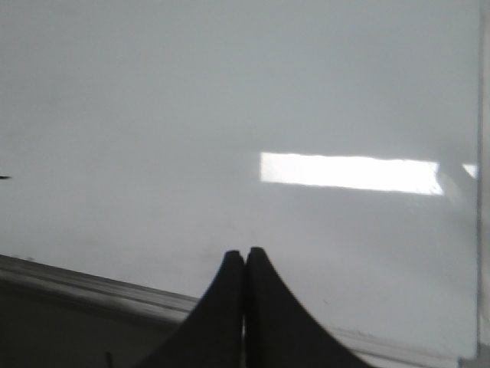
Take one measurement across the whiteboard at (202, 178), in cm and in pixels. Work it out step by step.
True span ~ 38.0 cm
Endpoints: (12, 178), (474, 178)
Apparent span = 474 - 12 = 462 px
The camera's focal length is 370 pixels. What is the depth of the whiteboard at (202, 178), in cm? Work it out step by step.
Depth = focal length * true span / apparent span = 370 * 38.0 / 462 = 30.4 cm
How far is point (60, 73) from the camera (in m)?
0.38
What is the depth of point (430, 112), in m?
0.31
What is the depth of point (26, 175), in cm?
33.5
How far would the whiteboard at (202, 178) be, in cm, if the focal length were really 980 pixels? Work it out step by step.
Depth = focal length * true span / apparent span = 980 * 38.0 / 462 = 80.6 cm
